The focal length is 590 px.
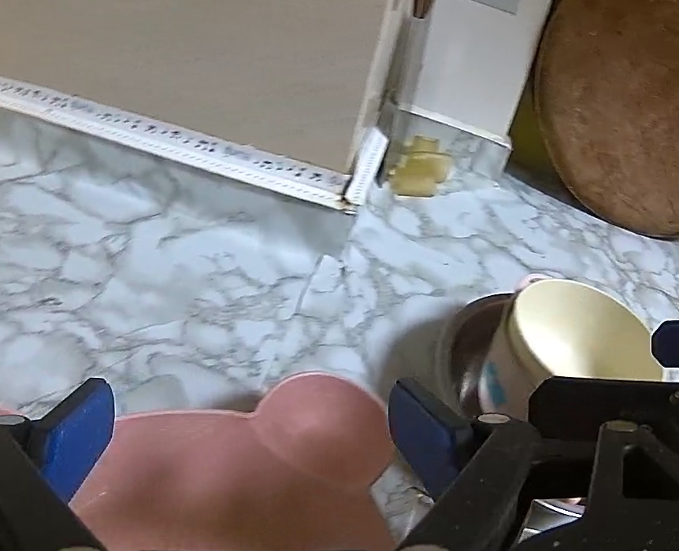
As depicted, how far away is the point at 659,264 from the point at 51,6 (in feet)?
2.33

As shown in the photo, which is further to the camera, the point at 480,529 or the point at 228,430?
the point at 228,430

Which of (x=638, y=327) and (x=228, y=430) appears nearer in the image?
(x=228, y=430)

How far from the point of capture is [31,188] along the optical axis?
472mm

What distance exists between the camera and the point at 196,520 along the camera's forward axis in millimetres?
266

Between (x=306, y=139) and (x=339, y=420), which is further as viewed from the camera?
(x=306, y=139)

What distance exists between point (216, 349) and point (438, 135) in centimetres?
39.5

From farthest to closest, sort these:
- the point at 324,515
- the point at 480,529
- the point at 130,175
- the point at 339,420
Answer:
the point at 130,175 → the point at 339,420 → the point at 324,515 → the point at 480,529

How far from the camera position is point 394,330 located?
44.8cm

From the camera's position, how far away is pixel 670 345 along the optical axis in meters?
0.21

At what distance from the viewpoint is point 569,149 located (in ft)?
2.10

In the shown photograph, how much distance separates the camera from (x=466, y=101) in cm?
63.9

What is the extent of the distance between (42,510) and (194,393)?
0.980 ft

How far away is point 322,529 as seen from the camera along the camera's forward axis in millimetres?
267

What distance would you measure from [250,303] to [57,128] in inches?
9.59

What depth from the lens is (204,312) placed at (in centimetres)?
41.3

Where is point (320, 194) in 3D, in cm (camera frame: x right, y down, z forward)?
(-1.5, -6.5, 46.5)

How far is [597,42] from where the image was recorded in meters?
0.55

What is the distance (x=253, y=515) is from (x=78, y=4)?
0.41 m

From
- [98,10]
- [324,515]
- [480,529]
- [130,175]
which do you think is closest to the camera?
[480,529]

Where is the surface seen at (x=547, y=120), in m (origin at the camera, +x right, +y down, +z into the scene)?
(0.239, -0.170, 0.622)

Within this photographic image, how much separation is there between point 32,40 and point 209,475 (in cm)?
40.8

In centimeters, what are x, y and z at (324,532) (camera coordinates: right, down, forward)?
(-0.4, 12.4, 26.5)
